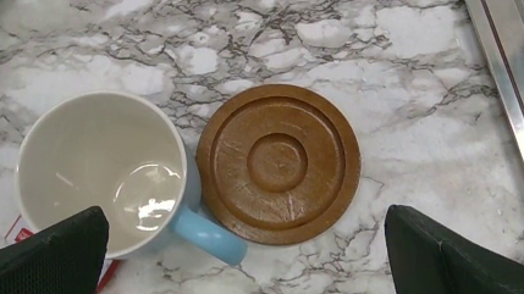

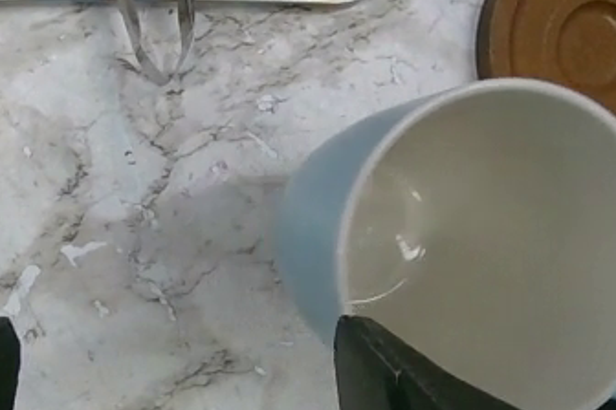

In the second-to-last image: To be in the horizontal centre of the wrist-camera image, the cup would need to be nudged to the right.
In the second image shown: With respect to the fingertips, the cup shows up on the right side of the frame.
